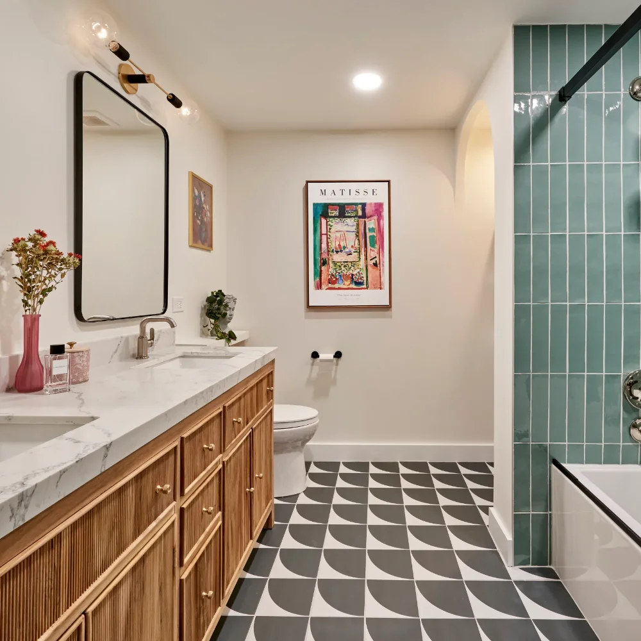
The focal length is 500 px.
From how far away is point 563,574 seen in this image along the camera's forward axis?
2.03 meters

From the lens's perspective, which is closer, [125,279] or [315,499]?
[125,279]

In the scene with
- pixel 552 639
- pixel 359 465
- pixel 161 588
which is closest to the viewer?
pixel 161 588

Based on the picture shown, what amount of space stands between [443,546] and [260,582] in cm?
87

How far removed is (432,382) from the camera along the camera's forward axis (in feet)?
11.5

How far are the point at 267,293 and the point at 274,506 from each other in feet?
4.92

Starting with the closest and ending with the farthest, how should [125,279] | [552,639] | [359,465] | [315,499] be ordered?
[552,639] → [125,279] → [315,499] → [359,465]

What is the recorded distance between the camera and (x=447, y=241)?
347cm

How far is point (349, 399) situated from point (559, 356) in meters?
1.68

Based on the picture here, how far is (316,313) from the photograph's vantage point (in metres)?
3.54

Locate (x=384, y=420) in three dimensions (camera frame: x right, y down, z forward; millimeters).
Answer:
(457, 708, 3551)

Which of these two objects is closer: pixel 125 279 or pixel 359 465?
pixel 125 279

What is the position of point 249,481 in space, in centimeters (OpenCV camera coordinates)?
(-29, 65, 203)

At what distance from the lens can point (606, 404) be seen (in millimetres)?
2135

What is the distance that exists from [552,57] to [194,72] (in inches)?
67.2

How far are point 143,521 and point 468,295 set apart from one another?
284 cm

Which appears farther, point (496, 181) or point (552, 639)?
point (496, 181)

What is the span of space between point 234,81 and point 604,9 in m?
1.74

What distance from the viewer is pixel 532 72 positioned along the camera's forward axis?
2.13 m

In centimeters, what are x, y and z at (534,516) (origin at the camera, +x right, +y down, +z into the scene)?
(93, 85, 216)

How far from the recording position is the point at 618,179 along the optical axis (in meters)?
2.11

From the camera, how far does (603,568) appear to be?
1.69m

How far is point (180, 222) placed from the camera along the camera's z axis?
2.71 meters
